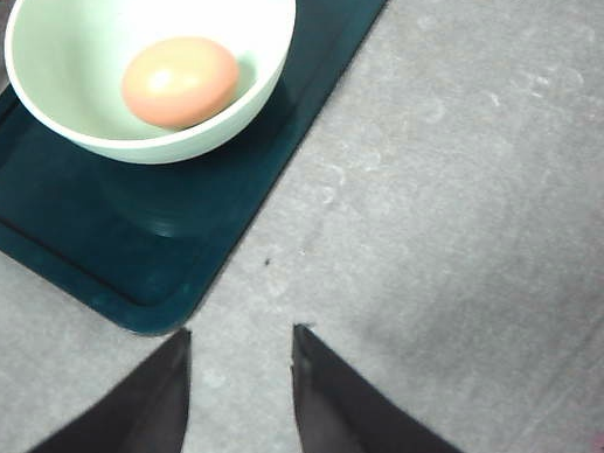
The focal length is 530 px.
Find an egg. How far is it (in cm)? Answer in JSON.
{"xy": [179, 81], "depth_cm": 24.1}
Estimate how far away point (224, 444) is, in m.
0.232
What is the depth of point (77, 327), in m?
0.257
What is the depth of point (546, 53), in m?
0.280
